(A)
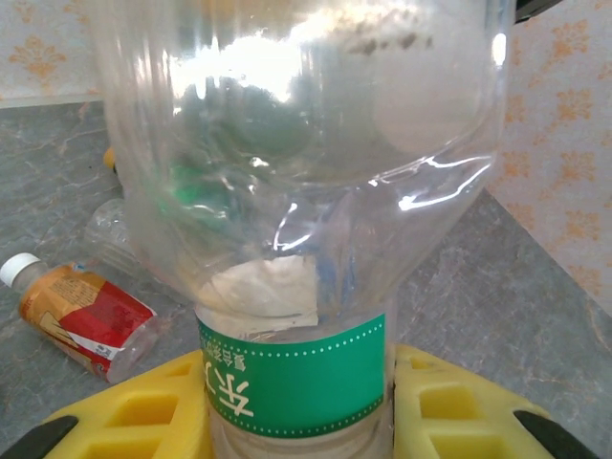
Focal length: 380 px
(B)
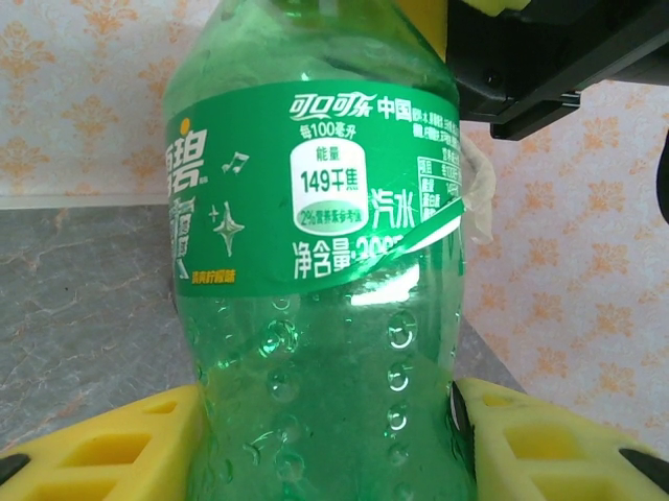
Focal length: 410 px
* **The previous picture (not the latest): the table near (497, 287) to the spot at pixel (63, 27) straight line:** 0.65 m
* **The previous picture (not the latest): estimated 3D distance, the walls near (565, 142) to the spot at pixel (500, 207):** 0.13 m
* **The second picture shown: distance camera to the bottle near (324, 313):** 0.06 m
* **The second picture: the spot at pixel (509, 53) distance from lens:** 0.11 m
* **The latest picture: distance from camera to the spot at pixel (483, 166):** 0.38 m
